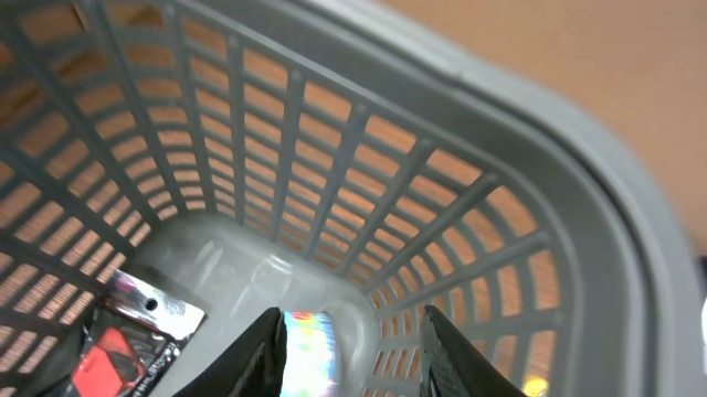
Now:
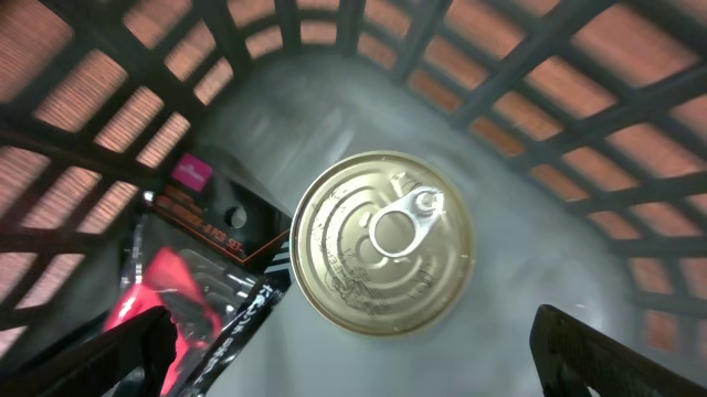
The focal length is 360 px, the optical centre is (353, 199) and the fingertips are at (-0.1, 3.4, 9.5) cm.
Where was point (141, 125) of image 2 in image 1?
[97, 259]
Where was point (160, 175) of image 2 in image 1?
[108, 286]
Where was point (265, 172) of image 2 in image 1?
[172, 276]
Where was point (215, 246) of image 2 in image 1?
[141, 322]
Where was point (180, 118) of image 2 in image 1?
[121, 255]
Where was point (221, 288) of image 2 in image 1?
[145, 347]
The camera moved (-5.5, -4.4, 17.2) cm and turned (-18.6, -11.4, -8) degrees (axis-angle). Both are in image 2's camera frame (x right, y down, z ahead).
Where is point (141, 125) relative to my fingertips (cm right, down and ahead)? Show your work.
In image 1: (97, 259)
Lens distortion: too large to triangulate
Estimated depth ~ 13.6 cm
Right of the camera = (x - centre x) * depth / focal length = (141 - 353) * 13.6 / 360 = -8.0 cm
Down from the camera = (y - centre y) * depth / focal length = (125 - 199) * 13.6 / 360 = -2.8 cm
Offset = (right, down, depth) - fingertips = (-8.0, -2.8, 13.6) - (-0.1, 3.4, 9.5) = (-7.9, -6.2, 4.1) cm
Would the fingertips close on that exact spot? no
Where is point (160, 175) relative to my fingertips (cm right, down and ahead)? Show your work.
In image 1: (108, 286)
Lens distortion: too large to triangulate
Estimated depth ~ 16.2 cm
Right of the camera = (x - centre x) * depth / focal length = (160 - 353) * 16.2 / 360 = -8.7 cm
Down from the camera = (y - centre y) * depth / focal length = (175 - 199) * 16.2 / 360 = -1.1 cm
Offset = (right, down, depth) - fingertips = (-8.7, -1.1, 16.2) - (-0.1, 3.4, 9.5) = (-8.6, -4.5, 6.7) cm
Would the fingertips close on that exact spot? no
